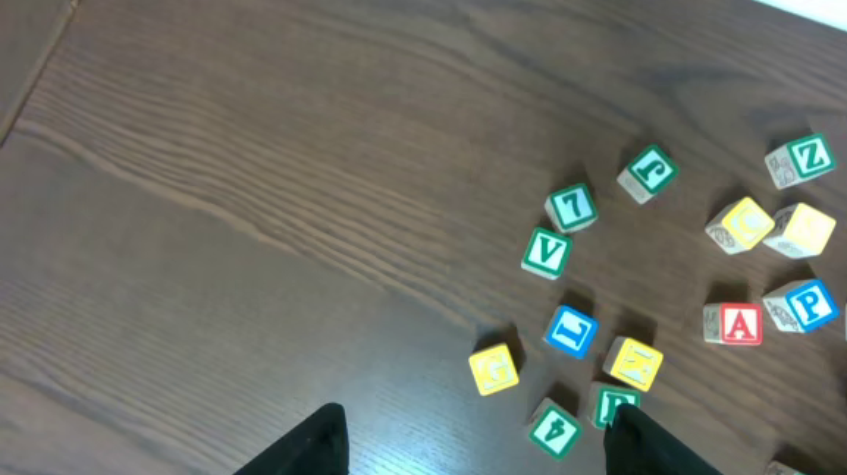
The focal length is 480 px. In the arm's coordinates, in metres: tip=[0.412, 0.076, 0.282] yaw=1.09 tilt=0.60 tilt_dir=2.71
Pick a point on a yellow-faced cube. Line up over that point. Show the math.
Yellow-faced cube: pixel (491, 362)
Going straight down, the gripper lands at: (480, 358)
Offset right in the picture ≈ 0.009 m
Offset up in the picture ≈ -0.003 m
Picture right, in the arm's axes = (cos(yaw), sin(yaw)) = (cos(1.09), sin(1.09)) = (0.462, 0.887)
Picture up, in the arm's axes = (-sin(yaw), cos(yaw)) = (-0.887, 0.462)
Move = offset right × picture right + offset up × picture up = 0.009 × (0.462, 0.887) + (-0.003) × (-0.887, 0.462) = (0.007, 0.007) m
Target = tip + move = (0.412, 0.076) + (0.007, 0.007) = (0.419, 0.083) m
Distance to move = √(0.007² + 0.007²) = 0.010 m
Lined up before the move (within 0.02 m)? 0.010 < 0.02, so yes
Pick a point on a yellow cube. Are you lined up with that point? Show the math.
Yellow cube: pixel (634, 359)
Going straight down, the gripper lands at: (480, 358)
Offset right in the picture ≈ 0.113 m
Offset up in the picture ≈ 0.000 m
Picture right, in the arm's axes = (cos(yaw), sin(yaw)) = (cos(1.09), sin(1.09)) = (0.462, 0.887)
Picture up, in the arm's axes = (-sin(yaw), cos(yaw)) = (-0.887, 0.462)
Move = offset right × picture right + offset up × picture up = 0.113 × (0.462, 0.887) + 0.000 × (-0.887, 0.462) = (0.052, 0.100) m
Target = tip + move = (0.412, 0.076) + (0.052, 0.100) = (0.464, 0.176) m
Distance to move = √(0.052² + 0.100²) = 0.113 m
Lined up (within 0.02 m)? 0.113 ≥ 0.02, so no
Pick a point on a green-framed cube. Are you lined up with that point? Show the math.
Green-framed cube: pixel (568, 204)
Going straight down, the gripper lands at: (480, 358)
Offset right in the picture ≈ 0.066 m
Offset up in the picture ≈ 0.116 m
Picture right, in the arm's axes = (cos(yaw), sin(yaw)) = (cos(1.09), sin(1.09)) = (0.462, 0.887)
Picture up, in the arm's axes = (-sin(yaw), cos(yaw)) = (-0.887, 0.462)
Move = offset right × picture right + offset up × picture up = 0.066 × (0.462, 0.887) + 0.116 × (-0.887, 0.462) = (-0.072, 0.112) m
Target = tip + move = (0.412, 0.076) + (-0.072, 0.112) = (0.340, 0.188) m
Distance to move = √((-0.072)² + 0.112²) = 0.133 m
Lined up (within 0.02 m)? 0.133 ≥ 0.02, so no
